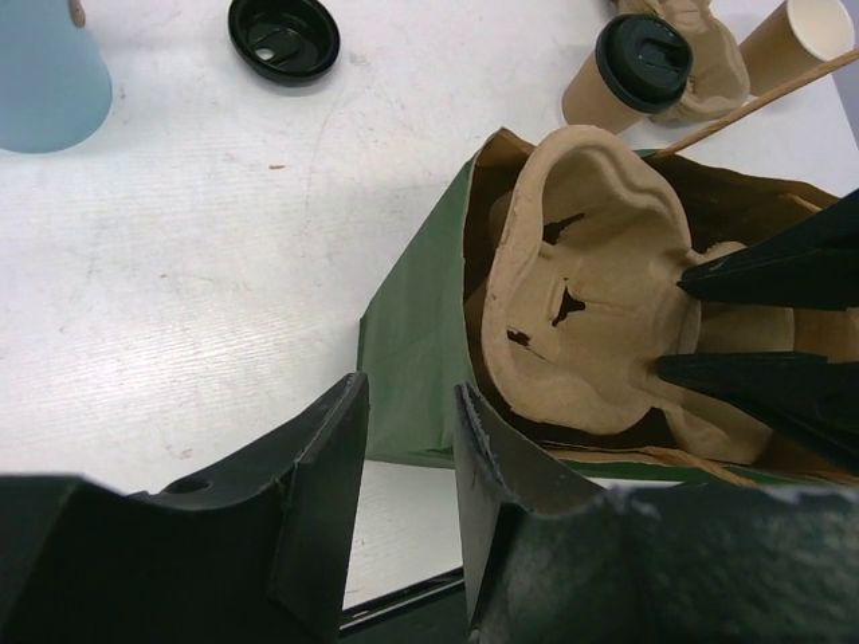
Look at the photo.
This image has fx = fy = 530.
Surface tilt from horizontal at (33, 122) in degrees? 88
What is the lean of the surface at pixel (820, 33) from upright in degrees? 90
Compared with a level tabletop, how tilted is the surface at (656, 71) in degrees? 6
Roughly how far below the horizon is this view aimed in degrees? 69
